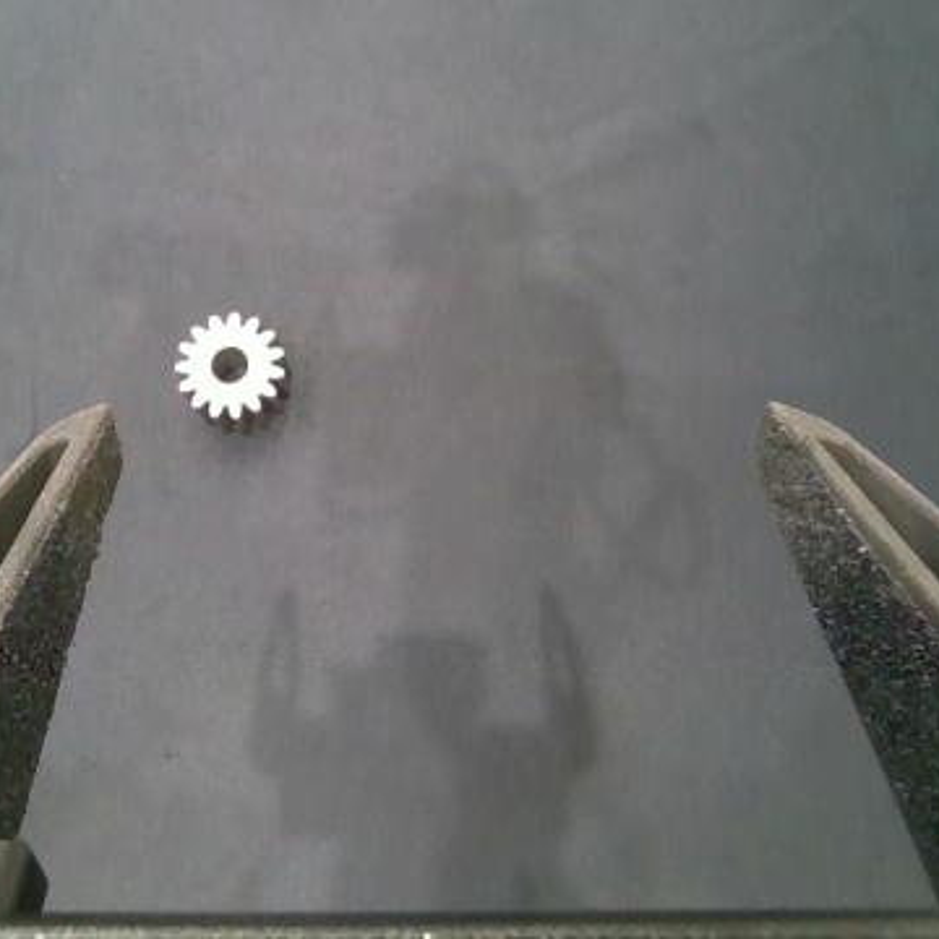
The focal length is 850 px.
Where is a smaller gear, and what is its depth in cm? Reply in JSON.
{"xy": [233, 387], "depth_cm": 31.9}
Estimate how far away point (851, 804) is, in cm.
31.0
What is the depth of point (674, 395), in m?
0.339
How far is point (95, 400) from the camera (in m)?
0.347
